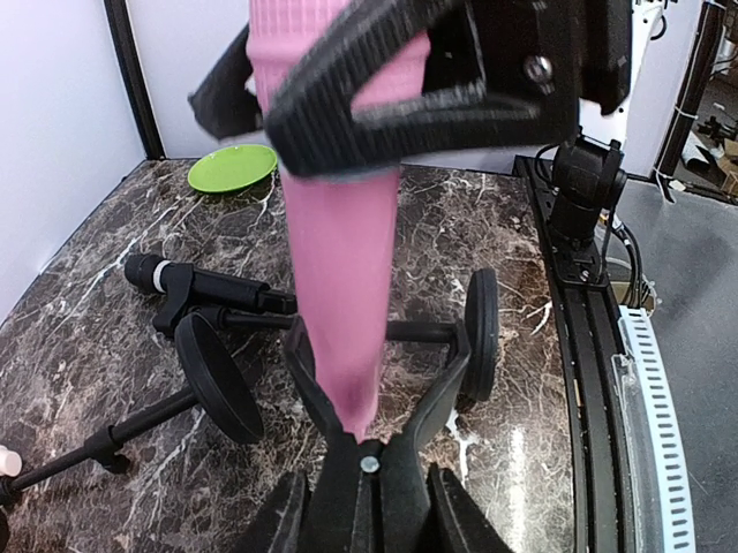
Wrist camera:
Measure the spot at pixel (589, 76) to the spot at pixel (564, 166), straight line.
A: 183 millimetres
B: 350 millimetres
C: 672 millimetres
D: 95 millimetres
B
Relative to the spot at pixel (611, 409), how far back does the spot at pixel (685, 279) sit?
A: 72 millimetres
B: 48 millimetres
C: 109 millimetres
D: 163 millimetres
C
Range to the spot at pixel (117, 300)?
A: 270 millimetres
B: 428 millimetres
B
